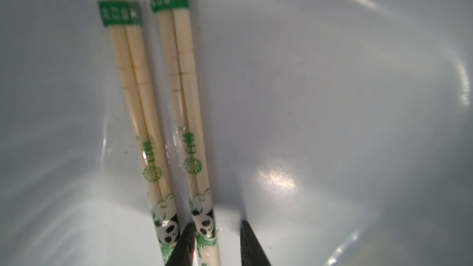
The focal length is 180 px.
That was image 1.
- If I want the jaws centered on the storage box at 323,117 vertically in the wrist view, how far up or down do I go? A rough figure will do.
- up 59 millimetres
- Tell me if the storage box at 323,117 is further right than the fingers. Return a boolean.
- true
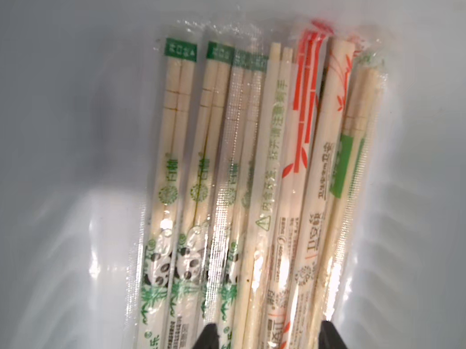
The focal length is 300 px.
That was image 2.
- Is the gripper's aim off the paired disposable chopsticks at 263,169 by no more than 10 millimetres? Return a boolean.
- false
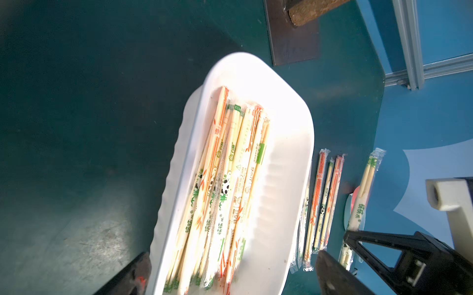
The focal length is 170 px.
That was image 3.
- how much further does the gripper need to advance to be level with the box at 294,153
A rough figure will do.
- 128 millimetres
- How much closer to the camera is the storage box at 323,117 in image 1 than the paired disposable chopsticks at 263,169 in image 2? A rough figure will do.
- 64 millimetres
